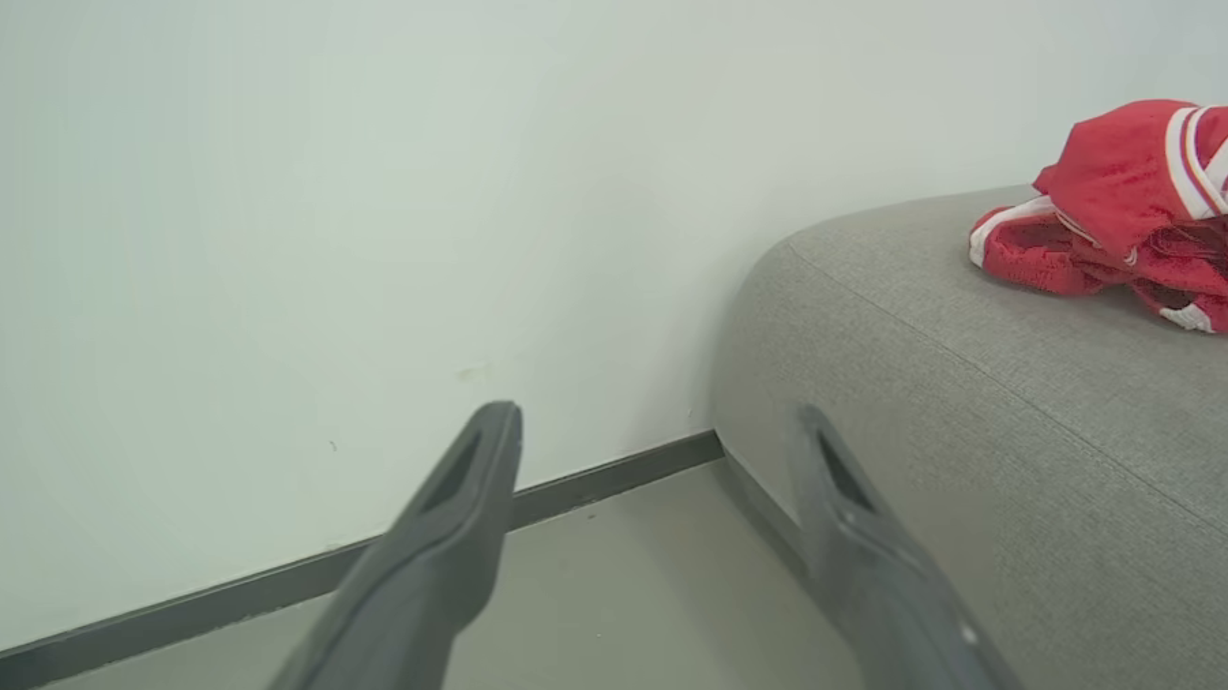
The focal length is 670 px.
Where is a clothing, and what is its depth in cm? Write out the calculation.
Pixel: (1176, 214)
Endpoints: (1168, 320), (1213, 106)
Size in pixels = √((1213 − 1168)² + (320 − 106)²) = 219 px
Physical size ≈ 13.9 cm
Depth = focal length × physical size / size in pixels = 670 × 13.9 / 219 = 42.5 cm
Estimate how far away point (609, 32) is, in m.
0.51
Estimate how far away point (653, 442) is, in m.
0.78
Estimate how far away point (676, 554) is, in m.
0.72
